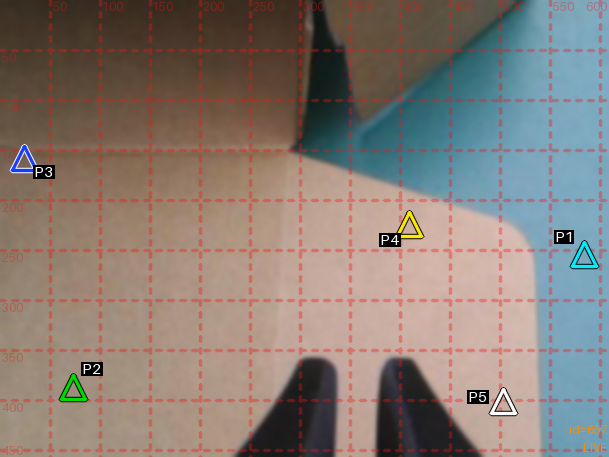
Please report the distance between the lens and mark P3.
Maybe 310 mm.
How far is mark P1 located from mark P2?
My estimate is 203 mm.
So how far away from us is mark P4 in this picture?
281 mm from the camera.
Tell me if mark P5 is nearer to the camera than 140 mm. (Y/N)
N
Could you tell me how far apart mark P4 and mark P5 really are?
Around 75 mm.
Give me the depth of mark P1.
Roughly 269 mm from the viewpoint.
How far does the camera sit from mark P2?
Its depth is about 285 mm.
